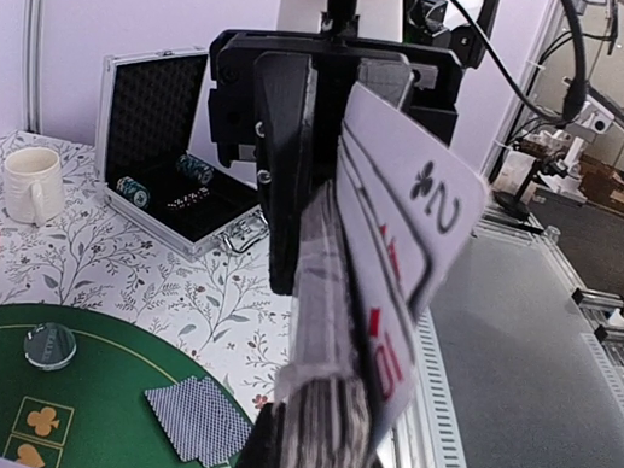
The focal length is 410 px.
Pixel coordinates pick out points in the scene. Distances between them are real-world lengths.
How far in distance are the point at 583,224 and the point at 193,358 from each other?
12.900 ft

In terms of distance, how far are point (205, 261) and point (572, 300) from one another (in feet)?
2.343

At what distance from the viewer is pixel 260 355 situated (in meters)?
0.462

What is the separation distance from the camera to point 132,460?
313 mm

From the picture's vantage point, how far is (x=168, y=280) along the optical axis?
521 mm

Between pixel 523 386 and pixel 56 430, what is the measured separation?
22.64 inches

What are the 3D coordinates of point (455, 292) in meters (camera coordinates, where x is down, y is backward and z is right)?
(0.099, -0.658, 0.240)

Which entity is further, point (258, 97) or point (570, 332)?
point (570, 332)

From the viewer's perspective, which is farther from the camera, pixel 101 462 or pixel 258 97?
pixel 101 462

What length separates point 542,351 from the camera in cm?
57.9

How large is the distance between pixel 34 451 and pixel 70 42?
77.0 cm

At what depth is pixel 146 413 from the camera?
35.8cm

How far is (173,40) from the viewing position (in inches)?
27.43

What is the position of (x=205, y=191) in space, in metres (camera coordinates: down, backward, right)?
(-0.073, -0.689, -0.183)

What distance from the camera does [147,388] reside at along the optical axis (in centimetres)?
38.0

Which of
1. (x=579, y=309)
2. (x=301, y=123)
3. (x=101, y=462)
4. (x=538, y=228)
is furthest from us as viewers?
(x=538, y=228)

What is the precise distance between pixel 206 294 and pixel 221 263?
69 mm

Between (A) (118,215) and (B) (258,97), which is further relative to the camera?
(A) (118,215)

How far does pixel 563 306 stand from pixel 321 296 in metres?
0.806

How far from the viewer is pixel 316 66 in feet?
0.448

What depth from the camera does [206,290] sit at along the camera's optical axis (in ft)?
1.728

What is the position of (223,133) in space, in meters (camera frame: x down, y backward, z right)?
(-0.042, -0.166, -0.037)

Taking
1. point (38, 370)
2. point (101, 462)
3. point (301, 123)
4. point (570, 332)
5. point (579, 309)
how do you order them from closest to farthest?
point (301, 123)
point (101, 462)
point (38, 370)
point (570, 332)
point (579, 309)
